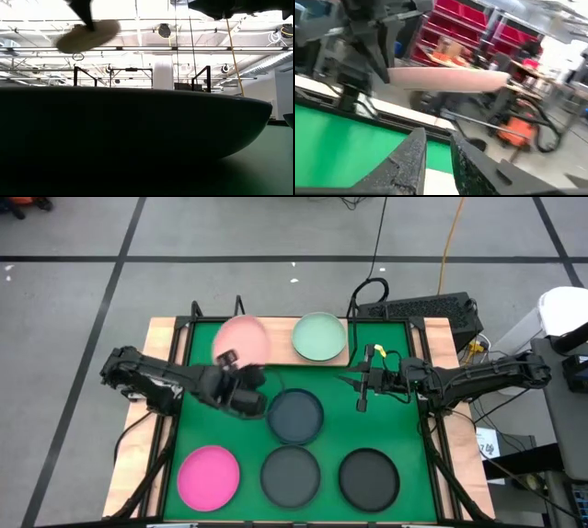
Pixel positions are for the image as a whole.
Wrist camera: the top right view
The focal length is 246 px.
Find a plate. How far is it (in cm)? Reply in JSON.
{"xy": [447, 77], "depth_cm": 29.3}
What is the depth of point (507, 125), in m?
3.037
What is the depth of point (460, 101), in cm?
305.4
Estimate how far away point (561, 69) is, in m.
3.070
